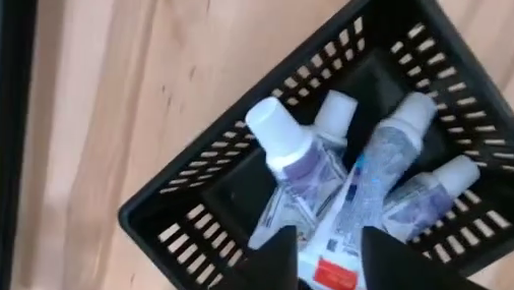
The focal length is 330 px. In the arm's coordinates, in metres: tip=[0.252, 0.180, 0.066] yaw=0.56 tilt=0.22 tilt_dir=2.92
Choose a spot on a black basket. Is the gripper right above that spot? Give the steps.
Black basket: at (177, 220)
Spot straight below the gripper: (339, 208)
Error right in the picture ≈ -0.081 m
Error up in the picture ≈ -0.008 m
Picture right, in the arm's axes = (cos(yaw), sin(yaw)) = (cos(0.56), sin(0.56)) = (0.847, 0.531)
Picture up, in the arm's axes = (-sin(yaw), cos(yaw)) = (-0.531, 0.847)
Move = error right · picture right + error up · picture up = -0.081 · (0.847, 0.531) + (-0.008) · (-0.531, 0.847) = (-0.064, -0.050) m
Goal = tip + move = (0.252, 0.180) + (-0.064, -0.050) = (0.188, 0.130) m
Distance to move = √((-0.064)² + (-0.050)²) = 0.081 m
Lined up (within 0.02 m)? 0.081 ≥ 0.02, so no
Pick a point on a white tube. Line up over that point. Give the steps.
White tube: at (342, 229)
Spot straight below the gripper: (339, 208)
Error right in the picture ≈ 0.002 m
Error up in the picture ≈ -0.010 m
Picture right, in the arm's axes = (cos(yaw), sin(yaw)) = (cos(0.56), sin(0.56)) = (0.847, 0.531)
Picture up, in the arm's axes = (-sin(yaw), cos(yaw)) = (-0.531, 0.847)
Move = error right · picture right + error up · picture up = 0.002 · (0.847, 0.531) + (-0.010) · (-0.531, 0.847) = (0.007, -0.007) m
Goal = tip + move = (0.252, 0.180) + (0.007, -0.007) = (0.259, 0.173) m
Distance to move = √(0.007² + (-0.007)²) = 0.010 m
Lined up to begin with (within 0.02 m)? 0.010 < 0.02, so yes
